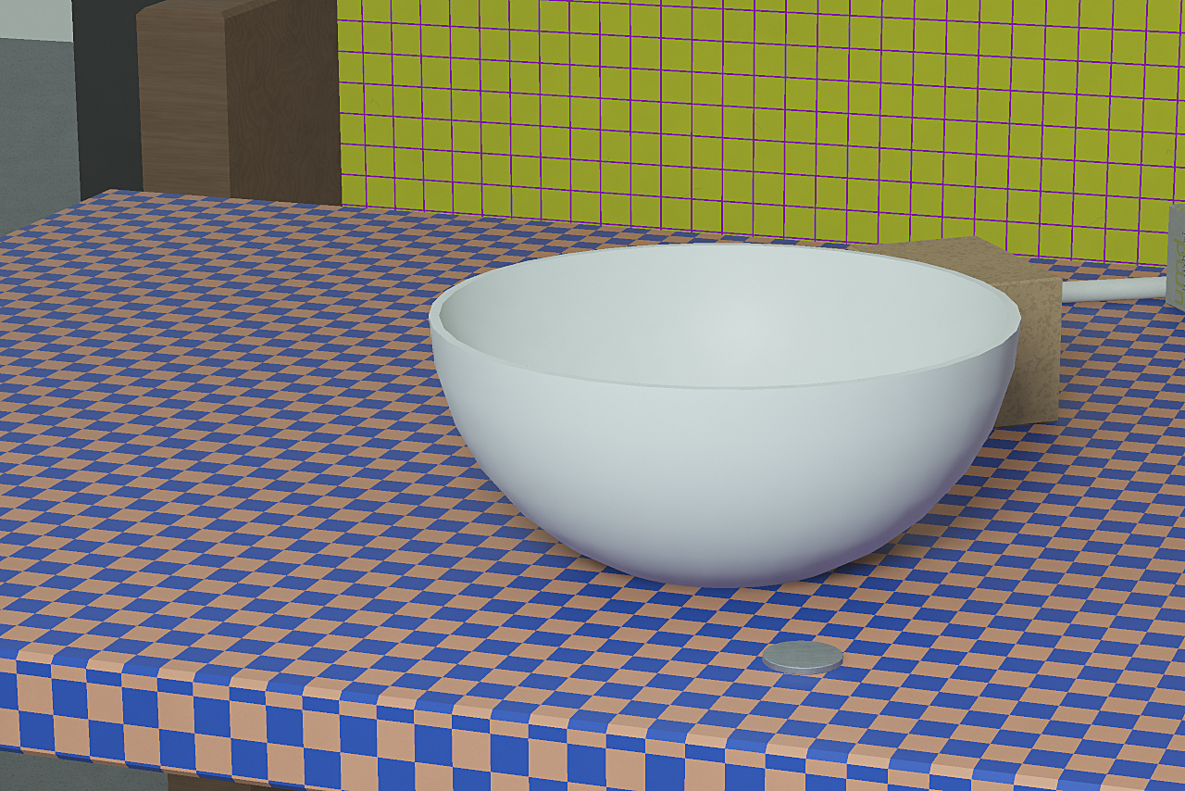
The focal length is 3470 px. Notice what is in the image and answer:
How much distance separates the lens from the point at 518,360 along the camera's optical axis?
3.469ft

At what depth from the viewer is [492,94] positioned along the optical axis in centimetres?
173.3

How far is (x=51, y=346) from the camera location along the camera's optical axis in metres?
1.25

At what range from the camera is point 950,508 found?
3.476 ft

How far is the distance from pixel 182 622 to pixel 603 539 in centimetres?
11.9

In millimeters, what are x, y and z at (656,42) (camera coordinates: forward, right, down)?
(1696, 31, -173)

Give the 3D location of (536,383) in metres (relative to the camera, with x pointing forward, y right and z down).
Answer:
(0.942, -0.015, -0.003)

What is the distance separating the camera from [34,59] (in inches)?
242.37

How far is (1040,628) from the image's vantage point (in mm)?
954

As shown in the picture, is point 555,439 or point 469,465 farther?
point 469,465

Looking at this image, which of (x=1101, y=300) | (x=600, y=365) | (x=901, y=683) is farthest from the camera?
(x=1101, y=300)

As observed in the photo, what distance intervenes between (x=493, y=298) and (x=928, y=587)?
16.3 cm

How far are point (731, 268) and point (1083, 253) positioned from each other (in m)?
0.60

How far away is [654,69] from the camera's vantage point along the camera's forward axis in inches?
66.95

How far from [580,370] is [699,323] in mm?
42

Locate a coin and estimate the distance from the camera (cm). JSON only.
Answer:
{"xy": [803, 658], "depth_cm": 92.6}

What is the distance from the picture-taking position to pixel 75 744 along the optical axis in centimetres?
94.0

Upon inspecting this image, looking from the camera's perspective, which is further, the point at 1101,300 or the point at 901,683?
the point at 1101,300
